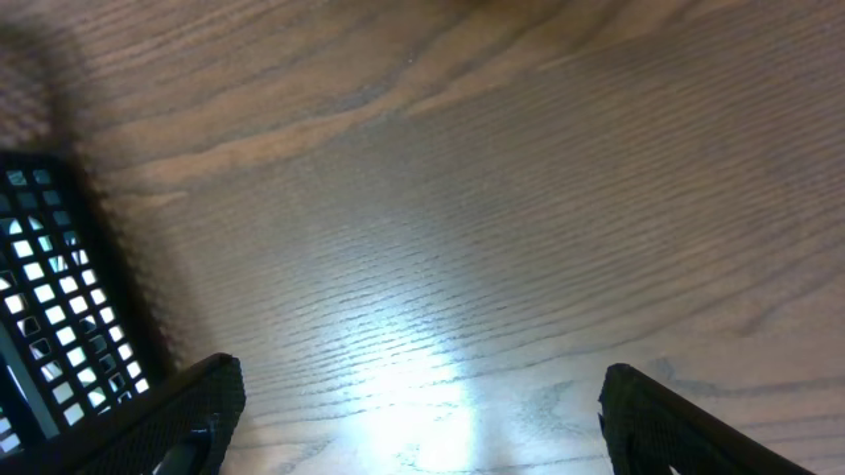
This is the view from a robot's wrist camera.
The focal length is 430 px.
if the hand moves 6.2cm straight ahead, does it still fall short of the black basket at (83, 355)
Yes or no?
Yes
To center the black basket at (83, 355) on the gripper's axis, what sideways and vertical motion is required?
It's 17.9cm left and 8.1cm down.
